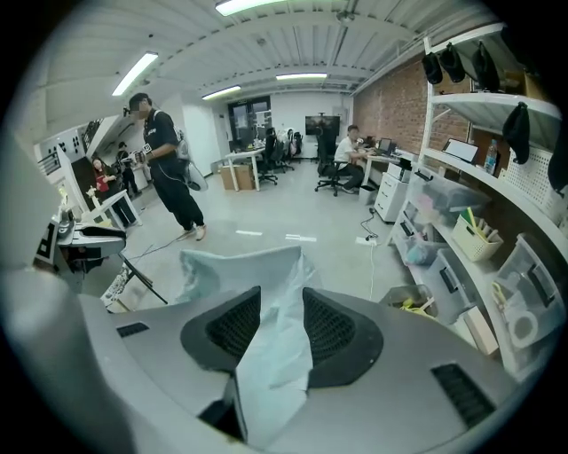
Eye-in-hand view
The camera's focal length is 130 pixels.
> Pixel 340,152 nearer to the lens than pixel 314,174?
yes
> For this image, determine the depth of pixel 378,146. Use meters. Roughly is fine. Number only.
2.0
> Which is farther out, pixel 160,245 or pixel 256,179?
pixel 256,179
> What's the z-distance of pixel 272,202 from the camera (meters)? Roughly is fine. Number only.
2.2
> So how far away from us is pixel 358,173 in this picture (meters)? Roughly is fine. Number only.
2.0
